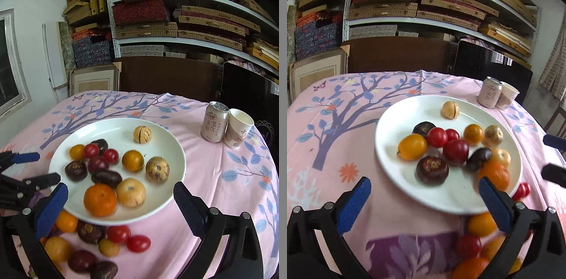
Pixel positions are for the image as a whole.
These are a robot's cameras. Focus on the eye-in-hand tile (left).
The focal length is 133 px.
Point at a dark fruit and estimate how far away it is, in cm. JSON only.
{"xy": [107, 178], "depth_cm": 18.9}
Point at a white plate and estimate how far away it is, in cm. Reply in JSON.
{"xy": [172, 146], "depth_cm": 25.1}
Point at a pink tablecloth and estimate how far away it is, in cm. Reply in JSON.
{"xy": [217, 182], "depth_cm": 19.3}
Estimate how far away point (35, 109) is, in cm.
114.0
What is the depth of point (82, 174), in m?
0.226
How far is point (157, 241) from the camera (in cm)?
14.5
